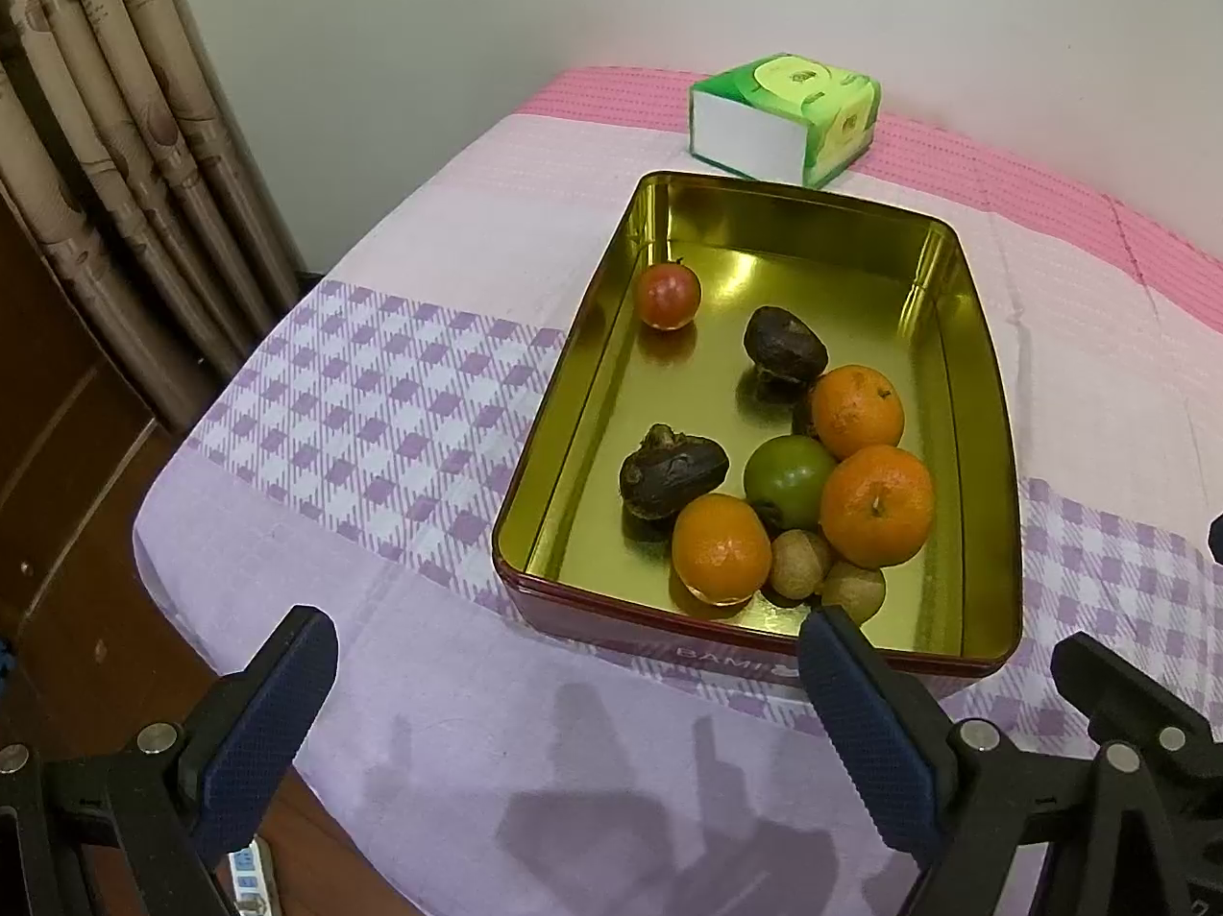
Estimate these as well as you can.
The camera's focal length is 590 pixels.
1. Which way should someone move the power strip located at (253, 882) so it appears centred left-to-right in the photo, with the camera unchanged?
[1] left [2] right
2
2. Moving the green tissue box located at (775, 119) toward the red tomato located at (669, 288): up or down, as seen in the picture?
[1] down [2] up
1
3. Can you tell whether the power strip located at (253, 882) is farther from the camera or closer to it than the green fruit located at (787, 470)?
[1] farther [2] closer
1
